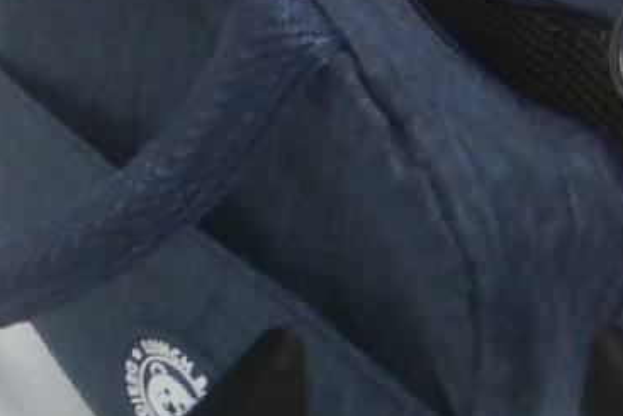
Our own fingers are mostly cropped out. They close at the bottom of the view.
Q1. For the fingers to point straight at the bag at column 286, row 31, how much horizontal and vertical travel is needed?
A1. The offset is 0.026 m to the left and 0.048 m up.

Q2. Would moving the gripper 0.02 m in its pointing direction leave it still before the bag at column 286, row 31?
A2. Yes

